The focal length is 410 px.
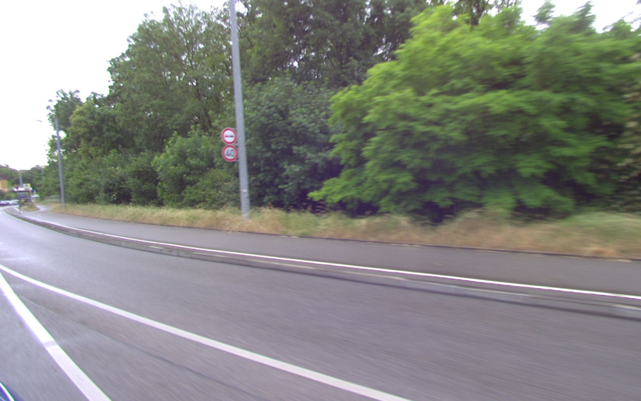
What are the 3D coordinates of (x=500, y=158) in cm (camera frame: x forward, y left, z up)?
(1040, -463, 106)

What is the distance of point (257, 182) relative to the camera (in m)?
17.4

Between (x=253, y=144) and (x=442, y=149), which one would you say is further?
(x=253, y=144)

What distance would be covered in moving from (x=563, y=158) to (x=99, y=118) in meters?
43.3

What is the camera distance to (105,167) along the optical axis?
3902 centimetres

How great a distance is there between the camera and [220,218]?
1621 centimetres

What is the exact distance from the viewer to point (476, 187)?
10827mm

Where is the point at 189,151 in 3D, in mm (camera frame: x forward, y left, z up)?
(24921, 7730, 2809)

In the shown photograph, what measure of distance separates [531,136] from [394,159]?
11.6 feet

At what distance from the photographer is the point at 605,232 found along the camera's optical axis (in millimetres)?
7916

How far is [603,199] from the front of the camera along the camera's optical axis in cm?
1120

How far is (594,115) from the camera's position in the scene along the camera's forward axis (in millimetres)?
10983

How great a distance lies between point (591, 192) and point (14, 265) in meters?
15.7

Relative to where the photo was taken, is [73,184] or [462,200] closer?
[462,200]

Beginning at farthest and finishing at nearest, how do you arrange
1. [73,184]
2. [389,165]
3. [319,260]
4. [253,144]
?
[73,184] → [253,144] → [389,165] → [319,260]

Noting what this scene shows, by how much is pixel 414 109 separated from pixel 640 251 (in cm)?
584

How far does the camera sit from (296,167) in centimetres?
1606

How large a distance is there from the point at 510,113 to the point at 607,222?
10.4ft

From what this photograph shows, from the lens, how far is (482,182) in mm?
11988

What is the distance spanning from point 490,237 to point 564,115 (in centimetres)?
374

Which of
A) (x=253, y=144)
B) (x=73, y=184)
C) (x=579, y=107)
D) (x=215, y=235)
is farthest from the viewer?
(x=73, y=184)

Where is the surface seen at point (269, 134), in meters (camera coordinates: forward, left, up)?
(17.33, 2.10, 2.70)

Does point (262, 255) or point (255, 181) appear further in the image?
point (255, 181)
